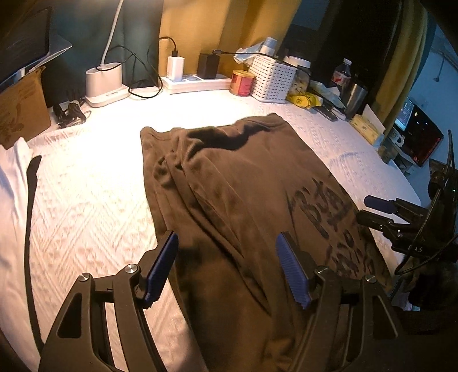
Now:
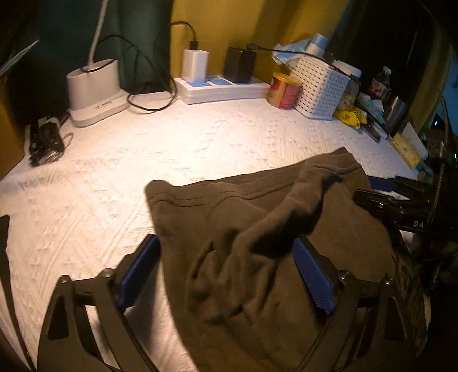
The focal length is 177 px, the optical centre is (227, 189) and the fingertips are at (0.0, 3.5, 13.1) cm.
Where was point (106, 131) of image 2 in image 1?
[114, 110]
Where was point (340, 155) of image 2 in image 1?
[269, 116]
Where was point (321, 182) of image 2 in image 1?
[243, 127]
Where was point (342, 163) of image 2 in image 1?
[270, 120]
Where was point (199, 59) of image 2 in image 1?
[178, 63]
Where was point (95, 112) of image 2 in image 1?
[106, 98]
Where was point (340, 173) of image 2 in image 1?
[268, 126]
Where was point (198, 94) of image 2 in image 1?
[177, 87]
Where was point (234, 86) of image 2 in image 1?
[203, 81]
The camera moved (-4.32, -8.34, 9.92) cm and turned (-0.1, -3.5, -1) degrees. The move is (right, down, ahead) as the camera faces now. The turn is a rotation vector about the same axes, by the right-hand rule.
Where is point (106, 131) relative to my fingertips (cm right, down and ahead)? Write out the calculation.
Match in image 1: (114, 110)
Lens distortion: too large to triangulate
Depth ≈ 17.3 cm
Right of the camera ≈ -15.1 cm
Down from the camera ≈ -7.3 cm
From the fingertips = (right, down, depth) - fingertips = (-15.1, -7.3, 17.3) - (0.0, 3.5, 13.1) = (-15.1, -10.8, 4.2) cm
Between the fingers? no
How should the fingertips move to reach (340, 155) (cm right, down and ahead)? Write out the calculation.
Match in image 1: (269, 116)
Lens distortion: too large to triangulate
Depth ≈ 17.5 cm
Right of the camera ≈ 13.4 cm
Down from the camera ≈ -4.1 cm
From the fingertips = (right, down, depth) - fingertips = (13.4, -4.1, 17.5) - (0.0, 3.5, 13.1) = (13.4, -7.6, 4.4) cm
Between the fingers? no
